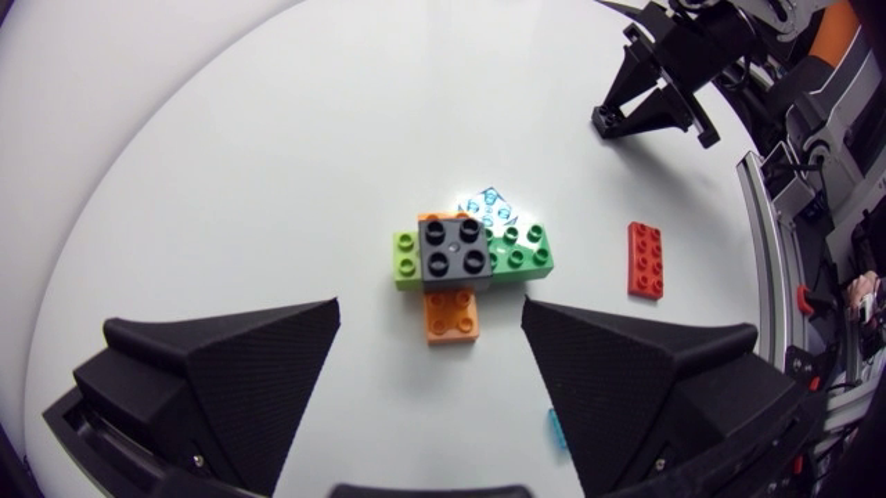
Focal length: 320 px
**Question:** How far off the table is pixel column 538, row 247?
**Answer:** about 4.1 centimetres

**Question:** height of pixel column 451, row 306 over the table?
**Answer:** about 1.9 centimetres

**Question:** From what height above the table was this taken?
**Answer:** about 20.4 centimetres

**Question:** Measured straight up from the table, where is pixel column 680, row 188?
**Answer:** about 0.0 centimetres

